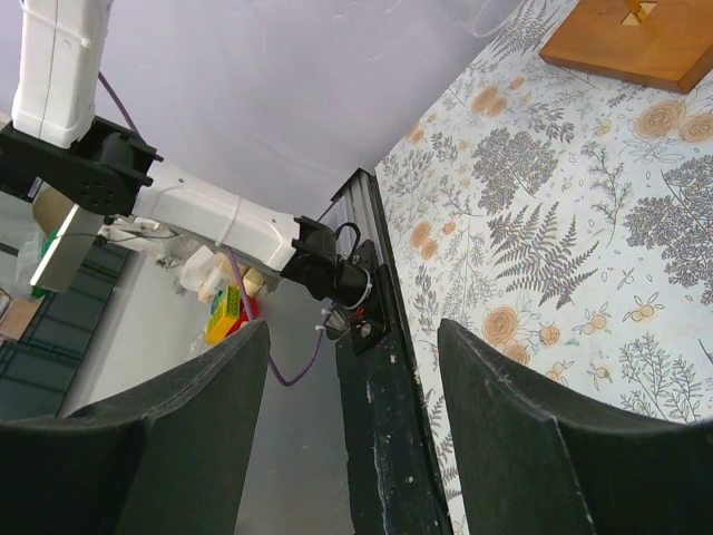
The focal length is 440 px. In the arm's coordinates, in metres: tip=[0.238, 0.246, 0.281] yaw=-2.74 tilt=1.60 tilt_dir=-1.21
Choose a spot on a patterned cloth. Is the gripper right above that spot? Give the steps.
Patterned cloth: pixel (548, 192)
Spot straight below the gripper: (673, 489)
Error right in the picture ≈ 0.012 m, after correcting for the viewing angle (in raw pixels, the point is left of the landing spot)
Error up in the picture ≈ 0.290 m
Picture right, in the arm's axes = (cos(yaw), sin(yaw)) = (cos(-2.74), sin(-2.74)) = (-0.920, -0.391)
Picture up, in the arm's axes = (-sin(yaw), cos(yaw)) = (0.391, -0.920)
Move = error right × picture right + error up × picture up = 0.012 × (-0.920, -0.391) + 0.290 × (0.391, -0.920) = (0.102, -0.271) m
Goal = tip + move = (0.238, 0.246) + (0.102, -0.271) = (0.340, -0.025) m
Length of the move = √(0.102² + (-0.271)²) = 0.290 m
Lined up (within 0.02 m)? 0.290 ≥ 0.02, so no
